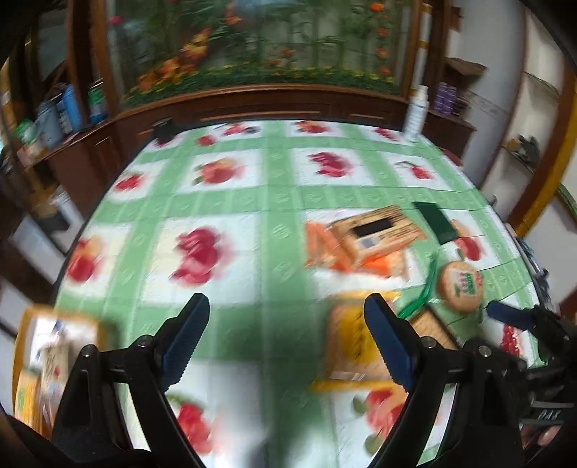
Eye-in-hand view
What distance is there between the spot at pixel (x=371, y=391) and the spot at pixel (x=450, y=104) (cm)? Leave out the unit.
157.2
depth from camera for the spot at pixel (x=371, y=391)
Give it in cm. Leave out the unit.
15.6
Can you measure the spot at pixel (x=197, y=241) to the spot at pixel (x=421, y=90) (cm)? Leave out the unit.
62.4
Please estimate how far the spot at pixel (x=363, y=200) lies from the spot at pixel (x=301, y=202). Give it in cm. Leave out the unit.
9.8
